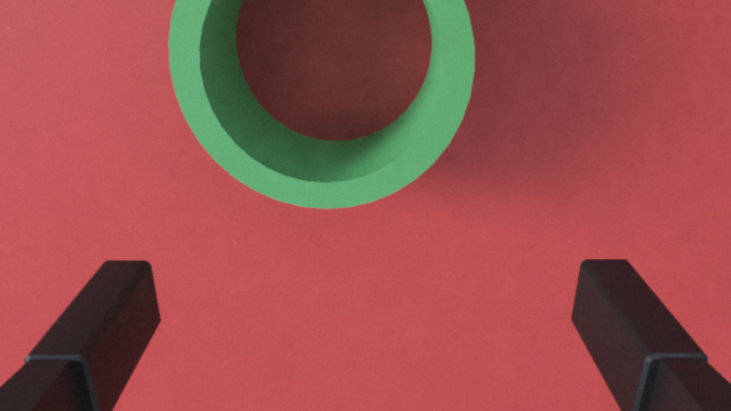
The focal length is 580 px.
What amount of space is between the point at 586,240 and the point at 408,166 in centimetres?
10.7

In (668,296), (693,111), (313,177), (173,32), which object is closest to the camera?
(173,32)

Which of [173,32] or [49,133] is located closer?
[173,32]

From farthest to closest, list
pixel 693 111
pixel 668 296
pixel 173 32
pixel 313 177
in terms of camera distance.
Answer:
pixel 668 296
pixel 693 111
pixel 313 177
pixel 173 32

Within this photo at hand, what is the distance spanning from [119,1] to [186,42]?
0.207 feet

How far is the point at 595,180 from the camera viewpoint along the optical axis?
0.799 ft

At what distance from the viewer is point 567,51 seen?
223 mm

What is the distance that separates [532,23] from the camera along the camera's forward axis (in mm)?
219

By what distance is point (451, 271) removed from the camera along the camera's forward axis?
0.262m

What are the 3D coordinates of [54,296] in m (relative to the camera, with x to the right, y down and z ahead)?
(-0.147, 0.043, 0.274)

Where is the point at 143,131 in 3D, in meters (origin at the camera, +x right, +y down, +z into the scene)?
(-0.092, -0.031, 0.241)

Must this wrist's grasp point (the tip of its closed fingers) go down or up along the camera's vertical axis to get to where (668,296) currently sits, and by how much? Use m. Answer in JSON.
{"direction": "down", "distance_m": 0.026}

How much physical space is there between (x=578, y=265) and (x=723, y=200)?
6.5 centimetres

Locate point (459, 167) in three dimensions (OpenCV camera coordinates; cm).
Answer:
(3.9, -1.6, 24.3)

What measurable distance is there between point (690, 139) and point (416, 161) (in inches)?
4.85

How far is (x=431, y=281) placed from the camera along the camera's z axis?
26.5 cm

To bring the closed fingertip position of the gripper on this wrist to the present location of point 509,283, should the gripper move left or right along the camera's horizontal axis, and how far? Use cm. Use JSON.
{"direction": "right", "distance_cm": 6.6}

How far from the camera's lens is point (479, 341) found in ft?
0.909

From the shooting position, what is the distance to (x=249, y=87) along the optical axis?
0.232 metres

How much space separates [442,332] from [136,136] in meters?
0.163

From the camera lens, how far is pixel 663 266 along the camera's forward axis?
0.847ft

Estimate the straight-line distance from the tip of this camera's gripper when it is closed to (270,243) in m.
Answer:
0.161

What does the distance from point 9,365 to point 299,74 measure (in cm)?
21.1

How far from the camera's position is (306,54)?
227 mm

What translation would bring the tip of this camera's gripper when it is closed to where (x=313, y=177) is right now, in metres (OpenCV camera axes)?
(-0.018, -0.025, 0.095)

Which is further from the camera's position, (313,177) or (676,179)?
(676,179)

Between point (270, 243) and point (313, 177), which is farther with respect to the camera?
point (270, 243)
